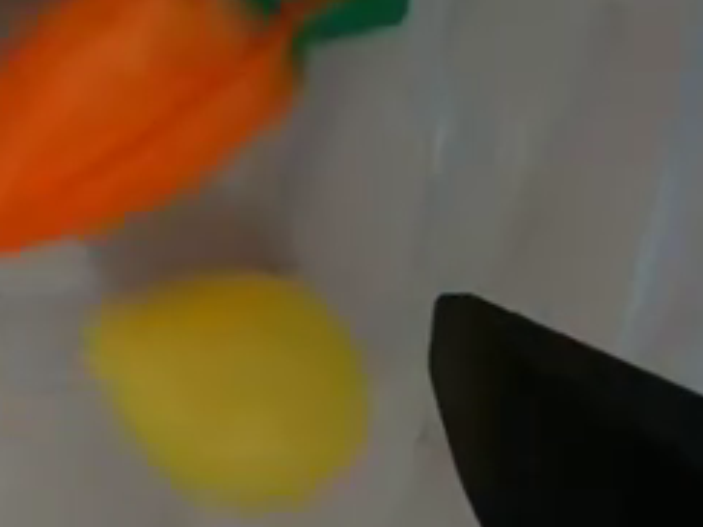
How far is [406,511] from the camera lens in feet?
0.781

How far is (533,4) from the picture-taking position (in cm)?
19.2

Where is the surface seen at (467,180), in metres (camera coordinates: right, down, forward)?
(0.023, -0.017, 0.204)

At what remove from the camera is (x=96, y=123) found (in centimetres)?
13.2

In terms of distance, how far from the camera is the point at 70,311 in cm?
18.9

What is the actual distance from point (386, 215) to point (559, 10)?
52 millimetres

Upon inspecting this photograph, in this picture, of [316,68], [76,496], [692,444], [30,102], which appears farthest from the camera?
[76,496]

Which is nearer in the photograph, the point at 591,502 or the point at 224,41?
the point at 591,502

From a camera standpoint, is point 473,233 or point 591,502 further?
point 473,233

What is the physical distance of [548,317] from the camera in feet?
0.740

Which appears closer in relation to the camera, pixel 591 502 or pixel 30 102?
pixel 591 502

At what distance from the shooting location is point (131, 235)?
0.606 feet

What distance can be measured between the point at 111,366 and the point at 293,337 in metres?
0.032

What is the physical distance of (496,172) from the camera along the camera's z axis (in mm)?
205

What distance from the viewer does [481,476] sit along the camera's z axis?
10.3cm

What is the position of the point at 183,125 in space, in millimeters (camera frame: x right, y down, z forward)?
(-25, -21, 139)

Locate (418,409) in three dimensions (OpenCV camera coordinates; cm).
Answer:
(1.4, 3.3, 22.6)

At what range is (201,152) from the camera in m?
0.145

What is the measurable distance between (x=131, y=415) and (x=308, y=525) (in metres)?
0.081

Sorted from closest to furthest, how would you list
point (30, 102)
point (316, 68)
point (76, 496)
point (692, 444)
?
point (692, 444)
point (30, 102)
point (316, 68)
point (76, 496)

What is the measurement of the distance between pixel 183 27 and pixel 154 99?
0.012 meters

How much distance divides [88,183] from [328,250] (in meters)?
0.071

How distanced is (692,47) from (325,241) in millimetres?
84
